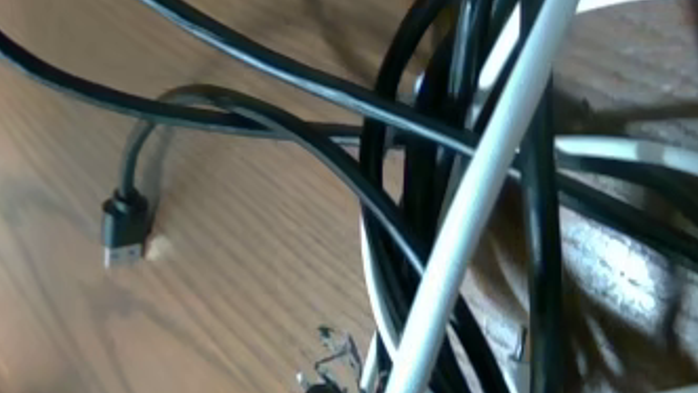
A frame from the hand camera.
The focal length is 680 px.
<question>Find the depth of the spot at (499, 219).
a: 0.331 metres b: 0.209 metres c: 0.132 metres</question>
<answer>c</answer>
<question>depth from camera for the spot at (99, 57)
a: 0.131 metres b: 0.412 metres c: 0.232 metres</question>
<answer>c</answer>
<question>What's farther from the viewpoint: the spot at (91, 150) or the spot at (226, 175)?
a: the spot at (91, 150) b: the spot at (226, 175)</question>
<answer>a</answer>
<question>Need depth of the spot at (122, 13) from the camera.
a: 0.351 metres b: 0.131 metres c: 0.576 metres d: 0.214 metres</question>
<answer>d</answer>
